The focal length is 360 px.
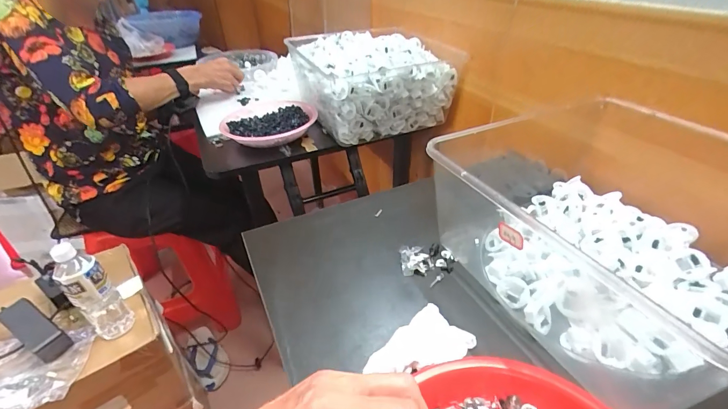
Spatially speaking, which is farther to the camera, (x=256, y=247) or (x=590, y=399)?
(x=256, y=247)

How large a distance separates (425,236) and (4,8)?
84.1 centimetres

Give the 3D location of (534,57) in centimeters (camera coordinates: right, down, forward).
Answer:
(30.9, -26.7, 65.0)

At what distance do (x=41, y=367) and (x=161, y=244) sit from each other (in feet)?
1.713

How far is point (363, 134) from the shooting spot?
690 mm

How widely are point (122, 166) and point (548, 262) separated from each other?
0.946 meters

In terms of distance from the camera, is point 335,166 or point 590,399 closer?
point 590,399

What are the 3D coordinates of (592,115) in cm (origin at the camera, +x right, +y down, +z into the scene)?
(33.4, -13.0, 52.3)

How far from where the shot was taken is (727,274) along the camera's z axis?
1.249ft

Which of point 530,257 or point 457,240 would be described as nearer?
point 530,257

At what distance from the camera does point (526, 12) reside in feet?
1.850

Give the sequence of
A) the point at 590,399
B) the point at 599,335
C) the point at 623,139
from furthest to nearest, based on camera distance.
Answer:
the point at 623,139 > the point at 599,335 > the point at 590,399

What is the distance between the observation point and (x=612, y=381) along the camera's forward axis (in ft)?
1.024

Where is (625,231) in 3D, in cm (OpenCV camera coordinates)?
(31.2, 3.2, 42.9)

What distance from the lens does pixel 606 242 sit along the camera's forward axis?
43.5 centimetres

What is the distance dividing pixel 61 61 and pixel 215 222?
0.422 meters

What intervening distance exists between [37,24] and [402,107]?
0.702 metres

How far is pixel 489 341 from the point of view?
392mm

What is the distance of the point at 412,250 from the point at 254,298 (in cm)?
91.1

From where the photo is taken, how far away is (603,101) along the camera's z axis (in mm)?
493

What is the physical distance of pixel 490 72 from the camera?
0.711 meters

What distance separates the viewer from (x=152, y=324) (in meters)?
0.690

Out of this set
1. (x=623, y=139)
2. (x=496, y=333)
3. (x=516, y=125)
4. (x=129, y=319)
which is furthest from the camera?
(x=129, y=319)
